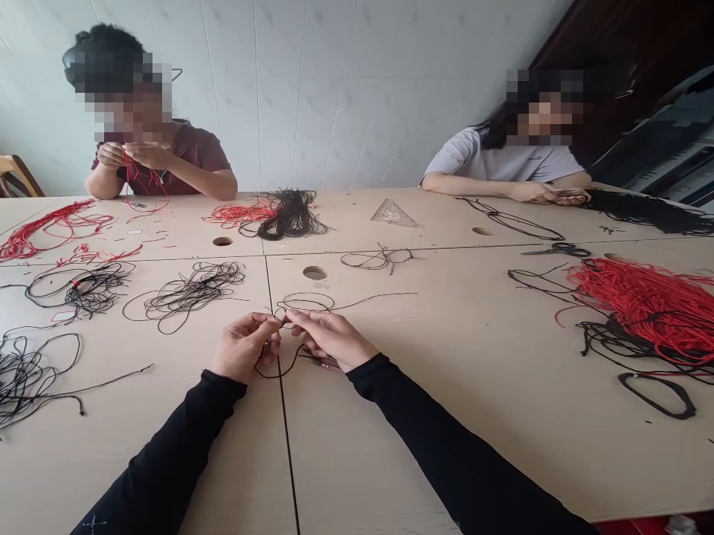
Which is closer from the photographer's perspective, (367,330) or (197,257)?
(367,330)

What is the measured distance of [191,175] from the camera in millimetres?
593

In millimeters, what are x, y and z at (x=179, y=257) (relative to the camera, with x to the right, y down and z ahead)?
(-394, -33, 439)

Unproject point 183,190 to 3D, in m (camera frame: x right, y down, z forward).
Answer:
(-0.577, -0.358, 0.665)

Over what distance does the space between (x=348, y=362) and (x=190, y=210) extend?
716 millimetres

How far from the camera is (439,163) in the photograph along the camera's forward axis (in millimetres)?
1055

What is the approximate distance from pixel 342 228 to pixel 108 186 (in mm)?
769

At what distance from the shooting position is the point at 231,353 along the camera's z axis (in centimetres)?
24.4

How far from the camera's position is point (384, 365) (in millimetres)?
277

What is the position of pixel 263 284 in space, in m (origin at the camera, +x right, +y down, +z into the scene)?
(-0.178, 0.045, 0.430)

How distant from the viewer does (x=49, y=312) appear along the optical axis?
0.255 m

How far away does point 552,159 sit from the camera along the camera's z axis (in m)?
1.195

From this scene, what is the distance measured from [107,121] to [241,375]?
4.131ft

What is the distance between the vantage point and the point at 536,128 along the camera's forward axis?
0.996 m

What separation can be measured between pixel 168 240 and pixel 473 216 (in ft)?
2.948

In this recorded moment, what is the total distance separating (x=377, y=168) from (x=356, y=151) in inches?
9.58

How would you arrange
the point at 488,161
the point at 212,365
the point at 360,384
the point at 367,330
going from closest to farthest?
the point at 212,365 → the point at 360,384 → the point at 367,330 → the point at 488,161

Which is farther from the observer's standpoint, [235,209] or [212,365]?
[235,209]

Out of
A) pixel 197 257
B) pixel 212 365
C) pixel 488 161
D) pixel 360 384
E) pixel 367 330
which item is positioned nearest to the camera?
pixel 212 365

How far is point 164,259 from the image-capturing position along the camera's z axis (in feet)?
1.388

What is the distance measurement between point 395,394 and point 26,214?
43.01 inches

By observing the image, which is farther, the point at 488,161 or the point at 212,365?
the point at 488,161

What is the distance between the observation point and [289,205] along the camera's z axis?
2.463ft
